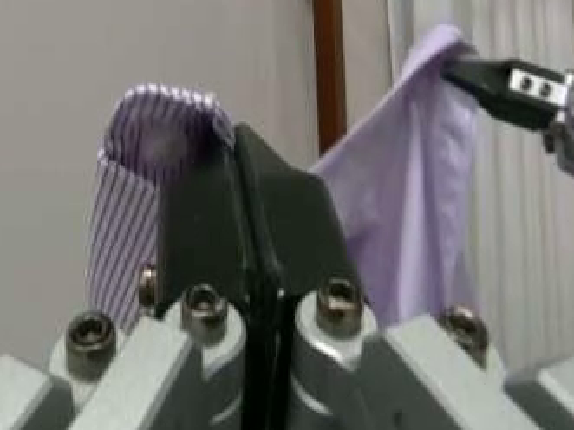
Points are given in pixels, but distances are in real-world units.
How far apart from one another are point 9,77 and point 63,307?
0.23 m

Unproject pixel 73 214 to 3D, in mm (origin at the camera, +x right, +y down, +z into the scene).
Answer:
(-273, 1, 690)

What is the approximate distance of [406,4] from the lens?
134.3 cm

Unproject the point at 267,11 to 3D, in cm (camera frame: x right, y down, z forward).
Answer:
(-3.6, -26.7, 98.8)

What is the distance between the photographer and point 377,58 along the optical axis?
1.31 meters

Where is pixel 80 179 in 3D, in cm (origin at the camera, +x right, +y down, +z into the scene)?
(-26.7, -3.3, 69.7)

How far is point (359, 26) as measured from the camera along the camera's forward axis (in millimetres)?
1253

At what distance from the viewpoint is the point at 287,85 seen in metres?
1.04

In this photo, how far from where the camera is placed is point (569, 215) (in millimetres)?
1305

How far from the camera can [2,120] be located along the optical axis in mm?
611

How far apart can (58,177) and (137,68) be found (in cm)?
17.1

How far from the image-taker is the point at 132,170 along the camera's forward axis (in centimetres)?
14.6

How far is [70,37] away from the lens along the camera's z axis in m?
0.68

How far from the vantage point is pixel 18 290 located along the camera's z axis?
2.080 ft
